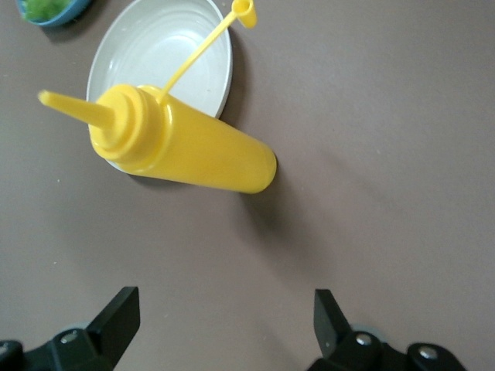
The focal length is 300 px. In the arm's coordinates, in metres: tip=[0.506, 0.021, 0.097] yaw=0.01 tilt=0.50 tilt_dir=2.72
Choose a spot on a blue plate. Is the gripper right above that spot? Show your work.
Blue plate: at (59, 19)
Going straight down, the gripper lands at: (287, 266)
Gap right in the picture ≈ -0.312 m
Gap up in the picture ≈ 0.308 m
Picture right, in the arm's axes = (cos(yaw), sin(yaw)) = (cos(0.01), sin(0.01)) = (1.000, 0.010)
Picture up, in the arm's axes = (-sin(yaw), cos(yaw)) = (-0.010, 1.000)
Move = gap right × picture right + gap up × picture up = -0.312 × (1.000, 0.010) + 0.308 × (-0.010, 1.000) = (-0.315, 0.305) m
Target = tip + move = (0.506, 0.021) + (-0.315, 0.305) = (0.191, 0.326) m
Distance to move = √((-0.315)² + 0.305²) = 0.438 m
Lined up (within 0.02 m)? 0.438 ≥ 0.02, so no
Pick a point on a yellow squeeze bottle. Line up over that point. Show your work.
Yellow squeeze bottle: at (147, 131)
Going straight down, the gripper lands at: (287, 266)
Gap right in the picture ≈ -0.015 m
Gap up in the picture ≈ 0.082 m
Picture right, in the arm's axes = (cos(yaw), sin(yaw)) = (cos(0.01), sin(0.01)) = (1.000, 0.010)
Picture up, in the arm's axes = (-sin(yaw), cos(yaw)) = (-0.010, 1.000)
Move = gap right × picture right + gap up × picture up = -0.015 × (1.000, 0.010) + 0.082 × (-0.010, 1.000) = (-0.016, 0.082) m
Target = tip + move = (0.506, 0.021) + (-0.016, 0.082) = (0.490, 0.103) m
Distance to move = √((-0.016)² + 0.082²) = 0.084 m
Lined up already (within 0.02 m)? 0.084 ≥ 0.02, so no
